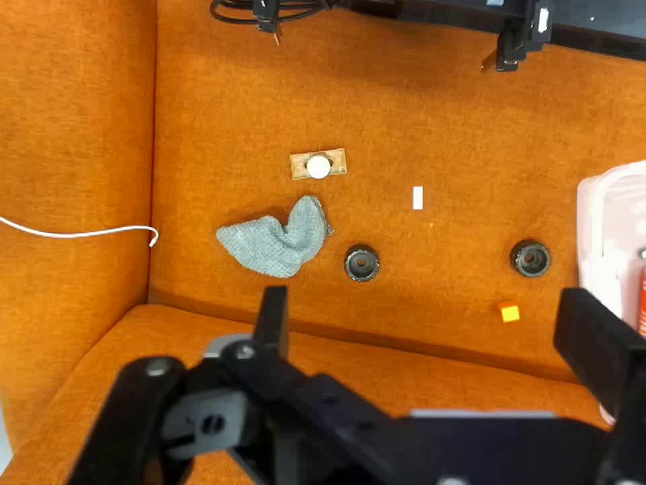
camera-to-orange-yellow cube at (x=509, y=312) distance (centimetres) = 82.7
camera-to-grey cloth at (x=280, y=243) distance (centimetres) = 79.7
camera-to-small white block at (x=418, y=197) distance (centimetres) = 82.5
